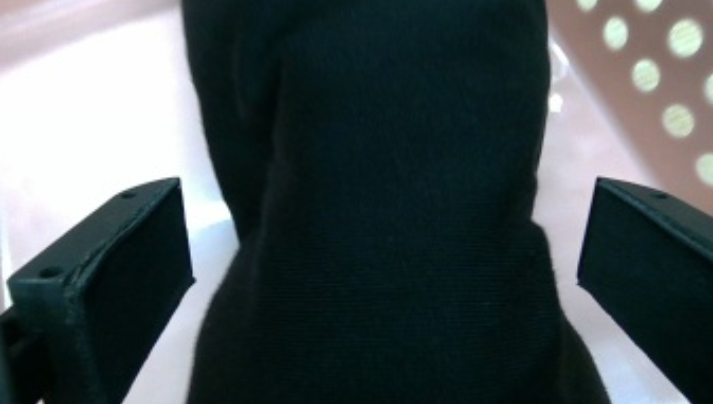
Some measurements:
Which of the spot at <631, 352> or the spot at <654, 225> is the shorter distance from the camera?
the spot at <654, 225>
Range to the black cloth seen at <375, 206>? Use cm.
6.8 cm
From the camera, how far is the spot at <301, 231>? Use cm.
7.2 cm
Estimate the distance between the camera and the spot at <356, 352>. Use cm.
6.4 cm
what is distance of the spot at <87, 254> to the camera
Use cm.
6.7 cm
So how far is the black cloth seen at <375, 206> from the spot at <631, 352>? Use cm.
9.8 cm
